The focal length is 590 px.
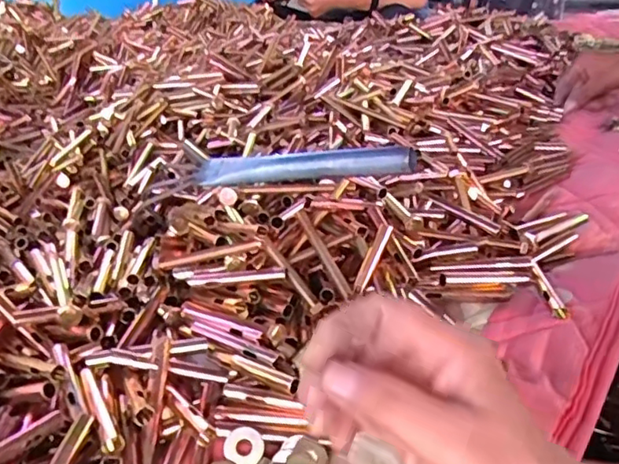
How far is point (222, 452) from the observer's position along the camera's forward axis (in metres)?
0.373

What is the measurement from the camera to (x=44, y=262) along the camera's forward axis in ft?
1.755

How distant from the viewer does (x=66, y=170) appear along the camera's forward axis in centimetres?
76.9

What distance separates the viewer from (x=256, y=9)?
4.722 ft

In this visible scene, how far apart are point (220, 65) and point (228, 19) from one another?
0.586m

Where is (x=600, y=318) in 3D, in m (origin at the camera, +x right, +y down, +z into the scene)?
(0.217, 0.064, 0.440)

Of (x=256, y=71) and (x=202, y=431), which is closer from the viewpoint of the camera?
(x=202, y=431)

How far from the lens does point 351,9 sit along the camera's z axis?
158.5cm

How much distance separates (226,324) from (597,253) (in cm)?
34.6

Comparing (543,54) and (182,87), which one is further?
(543,54)

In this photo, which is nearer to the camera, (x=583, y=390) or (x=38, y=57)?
(x=583, y=390)

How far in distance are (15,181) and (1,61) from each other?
729 mm

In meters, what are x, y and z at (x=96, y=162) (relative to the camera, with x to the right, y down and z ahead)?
(-0.282, -0.092, 0.789)

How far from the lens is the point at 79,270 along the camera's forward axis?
1.720 feet

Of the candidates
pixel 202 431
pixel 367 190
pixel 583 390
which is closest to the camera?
pixel 202 431

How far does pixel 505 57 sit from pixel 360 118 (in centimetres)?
38.0

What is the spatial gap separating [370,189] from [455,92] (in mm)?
325

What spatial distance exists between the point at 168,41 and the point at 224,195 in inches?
35.19

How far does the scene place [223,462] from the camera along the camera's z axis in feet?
1.184

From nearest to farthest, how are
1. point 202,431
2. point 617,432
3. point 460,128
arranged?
point 202,431 < point 460,128 < point 617,432

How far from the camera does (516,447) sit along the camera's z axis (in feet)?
0.691

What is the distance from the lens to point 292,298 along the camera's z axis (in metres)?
0.475

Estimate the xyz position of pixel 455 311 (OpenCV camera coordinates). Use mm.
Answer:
(114, 62, 463)
